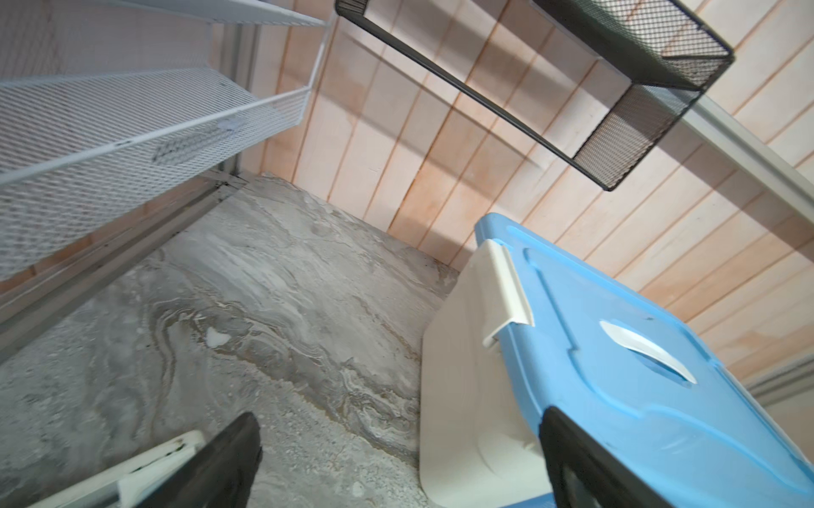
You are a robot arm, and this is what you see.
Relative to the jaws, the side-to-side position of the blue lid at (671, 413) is 20 centimetres to the right.
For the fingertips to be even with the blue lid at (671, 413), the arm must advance 7 centimetres.
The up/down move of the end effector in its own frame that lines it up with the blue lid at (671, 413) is 10 centimetres down.
